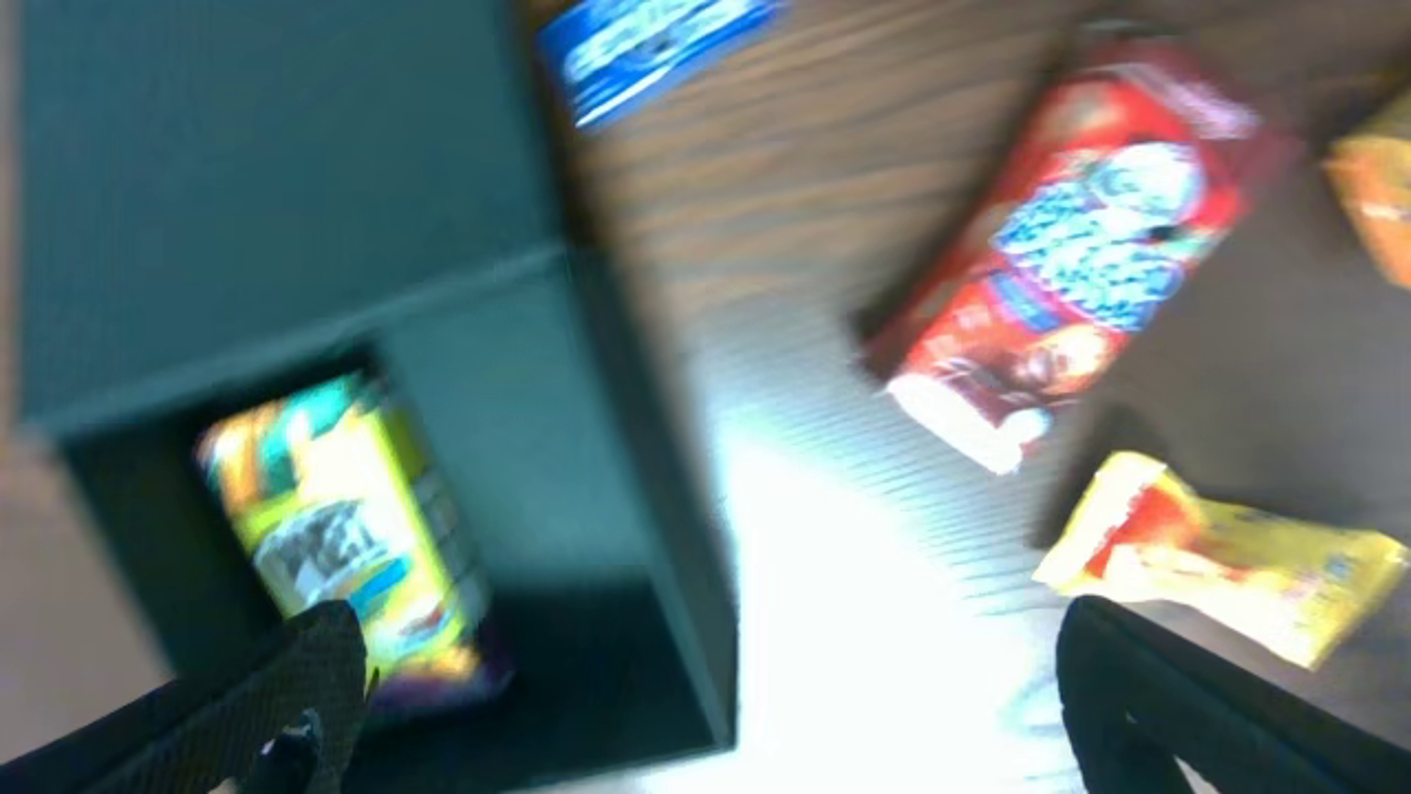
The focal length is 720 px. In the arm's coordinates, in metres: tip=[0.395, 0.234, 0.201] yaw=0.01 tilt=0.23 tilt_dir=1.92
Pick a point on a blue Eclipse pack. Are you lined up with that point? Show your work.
Blue Eclipse pack: at (625, 47)
Spot straight below the gripper: (741, 373)
Gap right in the image: about -0.043 m
Gap up in the image: about 0.121 m
Image right, in the arm's axes = (cos(yaw), sin(yaw)) = (cos(0.01), sin(0.01)) = (1.000, 0.010)
Image up, in the arm's axes = (-sin(yaw), cos(yaw)) = (-0.010, 1.000)
Move = gap right * image right + gap up * image up = -0.043 * (1.000, 0.010) + 0.121 * (-0.010, 1.000) = (-0.044, 0.121) m
Goal = tip + move = (0.395, 0.234) + (-0.044, 0.121) = (0.351, 0.355) m
Length of the move = sqrt((-0.044)^2 + 0.121^2) = 0.129 m
Lined up (within 0.02 m)? 0.129 >= 0.02, so no
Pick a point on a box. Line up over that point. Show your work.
Box: at (292, 212)
Spot straight below the gripper: (741, 373)
Gap right in the image: about -0.150 m
Gap up in the image: about 0.063 m
Image right, in the arm's axes = (cos(yaw), sin(yaw)) = (cos(0.01), sin(0.01)) = (1.000, 0.010)
Image up, in the arm's axes = (-sin(yaw), cos(yaw)) = (-0.010, 1.000)
Move = gap right * image right + gap up * image up = -0.150 * (1.000, 0.010) + 0.063 * (-0.010, 1.000) = (-0.151, 0.061) m
Goal = tip + move = (0.395, 0.234) + (-0.151, 0.061) = (0.244, 0.295) m
Length of the move = sqrt((-0.151)^2 + 0.061^2) = 0.163 m
Lined up before the move (within 0.02 m)? 0.163 >= 0.02, so no
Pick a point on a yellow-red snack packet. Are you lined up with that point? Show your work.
Yellow-red snack packet: at (1286, 576)
Spot straight below the gripper: (741, 373)
Gap right in the image: about 0.211 m
Gap up in the image: about -0.069 m
Image right, in the arm's axes = (cos(yaw), sin(yaw)) = (cos(0.01), sin(0.01)) = (1.000, 0.010)
Image up, in the arm's axes = (-sin(yaw), cos(yaw)) = (-0.010, 1.000)
Move = gap right * image right + gap up * image up = 0.211 * (1.000, 0.010) + (-0.069) * (-0.010, 1.000) = (0.212, -0.067) m
Goal = tip + move = (0.395, 0.234) + (0.212, -0.067) = (0.607, 0.167) m
Length of the move = sqrt(0.212^2 + (-0.067)^2) = 0.222 m
Lined up (within 0.02 m)? 0.222 >= 0.02, so no
